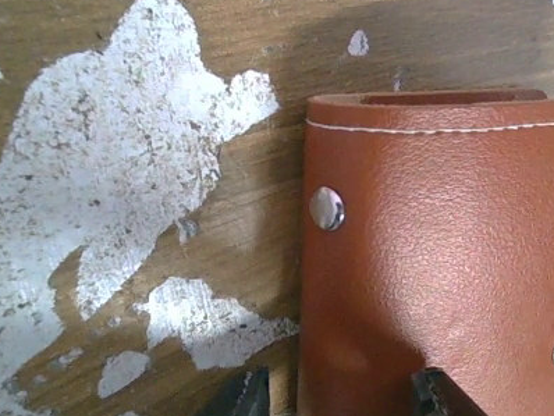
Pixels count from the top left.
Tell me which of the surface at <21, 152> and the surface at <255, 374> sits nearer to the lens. surface at <21, 152>
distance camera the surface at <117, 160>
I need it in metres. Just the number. 0.073
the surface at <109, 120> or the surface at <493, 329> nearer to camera surface at <109, 120>
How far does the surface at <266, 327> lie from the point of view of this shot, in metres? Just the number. 0.096
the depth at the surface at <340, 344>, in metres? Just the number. 0.089
